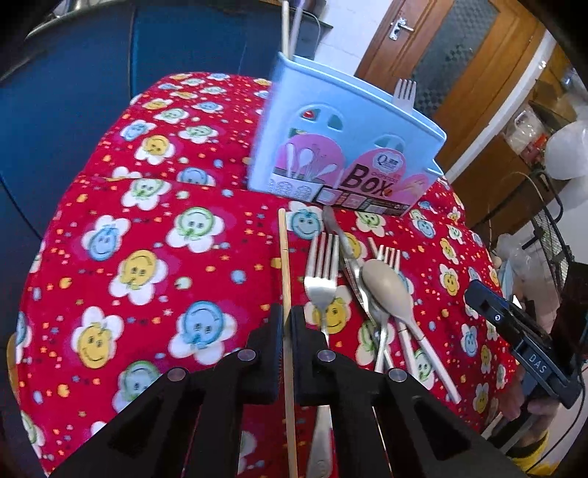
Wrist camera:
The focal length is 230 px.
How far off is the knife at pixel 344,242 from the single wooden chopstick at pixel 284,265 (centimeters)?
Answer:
6.6 cm
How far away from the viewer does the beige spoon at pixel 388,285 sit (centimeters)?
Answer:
16.0 cm
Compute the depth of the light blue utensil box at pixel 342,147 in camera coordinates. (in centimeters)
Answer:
15.2 cm
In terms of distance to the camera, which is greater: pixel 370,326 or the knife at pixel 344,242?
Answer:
The knife at pixel 344,242
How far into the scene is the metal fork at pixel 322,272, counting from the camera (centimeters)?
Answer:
16.6 cm
